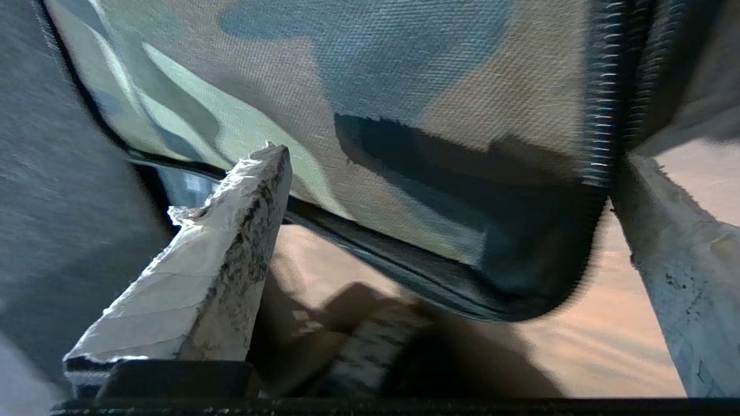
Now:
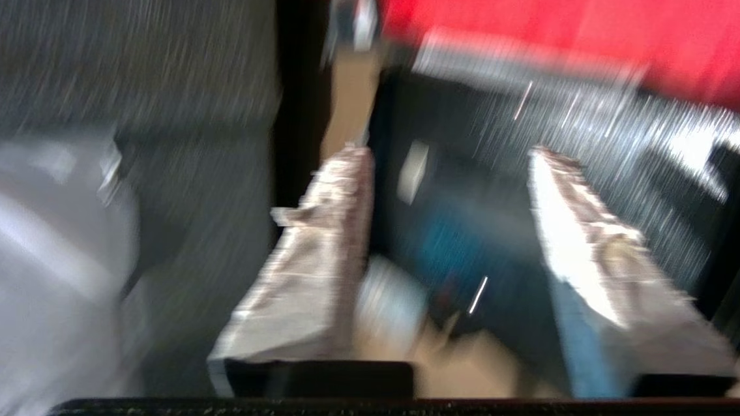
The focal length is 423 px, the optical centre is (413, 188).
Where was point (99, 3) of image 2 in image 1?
out of view
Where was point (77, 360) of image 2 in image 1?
out of view
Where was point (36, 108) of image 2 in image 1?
out of view
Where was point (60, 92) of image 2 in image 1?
out of view
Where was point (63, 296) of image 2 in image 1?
out of view
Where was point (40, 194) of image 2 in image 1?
out of view
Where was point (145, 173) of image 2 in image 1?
out of view
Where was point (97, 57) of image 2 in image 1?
out of view
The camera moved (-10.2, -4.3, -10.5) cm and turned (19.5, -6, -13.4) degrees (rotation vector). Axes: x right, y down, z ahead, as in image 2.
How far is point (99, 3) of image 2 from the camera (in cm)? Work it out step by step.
In image 1: out of view, so can't triangulate
Depth by eye ~ 47.1 cm
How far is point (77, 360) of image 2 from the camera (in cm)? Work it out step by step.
In image 1: out of view, so can't triangulate
Depth by eye ~ 55.0 cm
